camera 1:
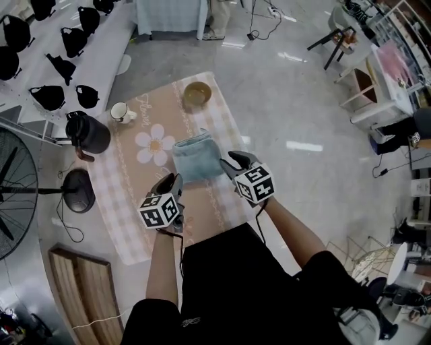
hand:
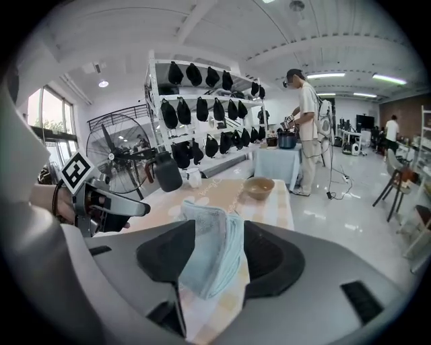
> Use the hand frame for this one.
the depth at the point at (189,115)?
~93.8 cm
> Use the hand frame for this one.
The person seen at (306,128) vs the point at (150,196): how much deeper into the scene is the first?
~37.4 cm
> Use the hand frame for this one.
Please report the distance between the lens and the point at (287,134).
~121.4 cm
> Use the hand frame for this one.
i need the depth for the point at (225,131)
~130.1 cm
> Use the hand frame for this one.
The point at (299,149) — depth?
~116.3 cm
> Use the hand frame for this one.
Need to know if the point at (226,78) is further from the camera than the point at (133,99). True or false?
false
